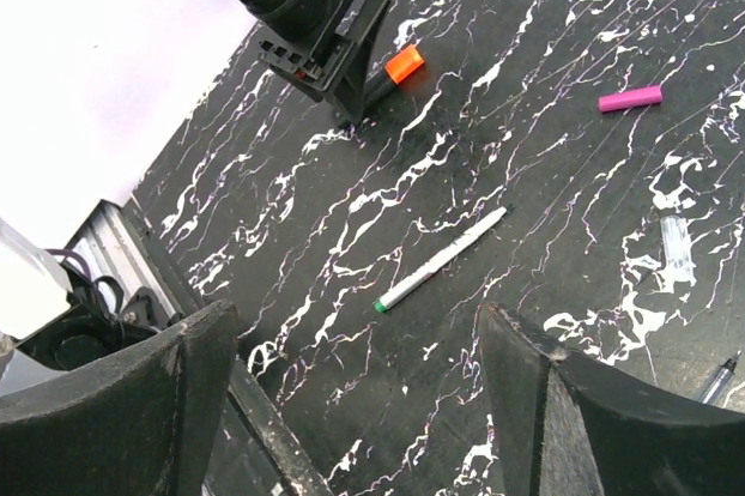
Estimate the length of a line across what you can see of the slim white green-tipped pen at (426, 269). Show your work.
Physical size ≈ 13.2 cm
Edges: (376, 309), (508, 206)
Apparent size = √((508 - 376)² + (309 - 206)²) = 167 px
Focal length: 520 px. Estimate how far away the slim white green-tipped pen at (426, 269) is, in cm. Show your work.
Depth = focal length × physical size / apparent size = 520 × 13.2 / 167 = 41.1 cm
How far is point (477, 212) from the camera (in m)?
0.41
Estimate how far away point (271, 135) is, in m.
0.59
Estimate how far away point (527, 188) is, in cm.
39.9
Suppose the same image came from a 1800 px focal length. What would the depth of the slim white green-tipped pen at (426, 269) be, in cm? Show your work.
Depth = focal length × physical size / apparent size = 1800 × 13.2 / 167 = 142.3 cm
